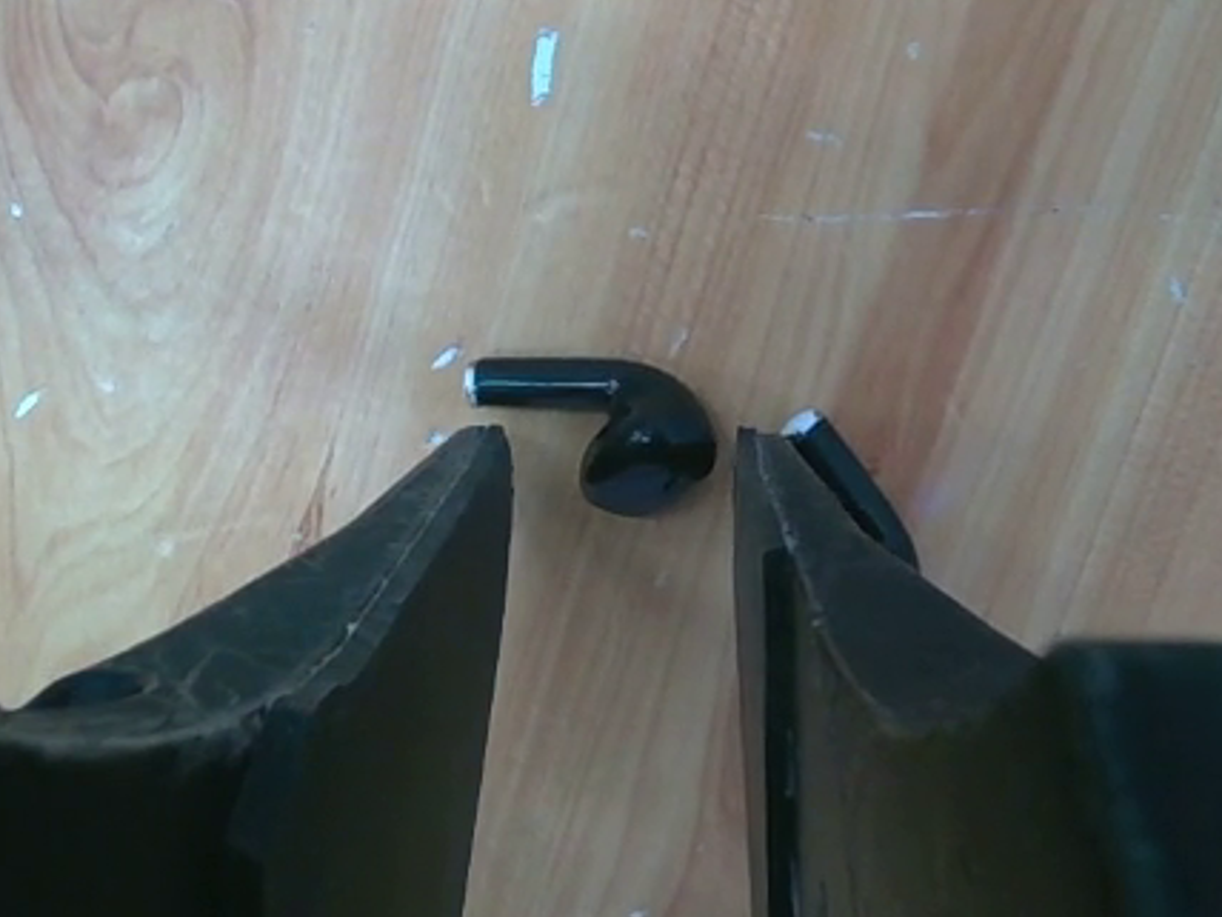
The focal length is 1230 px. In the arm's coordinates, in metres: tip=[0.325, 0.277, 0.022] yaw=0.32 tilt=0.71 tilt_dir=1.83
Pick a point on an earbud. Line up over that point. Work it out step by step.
Earbud: pixel (646, 455)
Spot straight below the gripper: (606, 462)
Gap right in the image: about 0.004 m
Gap up in the image: about 0.001 m
Image right, in the arm's axes = (cos(yaw), sin(yaw)) = (cos(0.32), sin(0.32)) = (0.949, 0.315)
Image up, in the arm's axes = (-sin(yaw), cos(yaw)) = (-0.315, 0.949)
Move = gap right * image right + gap up * image up = 0.004 * (0.949, 0.315) + 0.001 * (-0.315, 0.949) = (0.003, 0.002) m
New position = tip + move = (0.325, 0.277) + (0.003, 0.002) = (0.328, 0.279) m
Distance to move = sqrt(0.003^2 + 0.002^2) = 0.004 m
Lined up to begin with (within 0.02 m)? 0.004 < 0.02, so yes
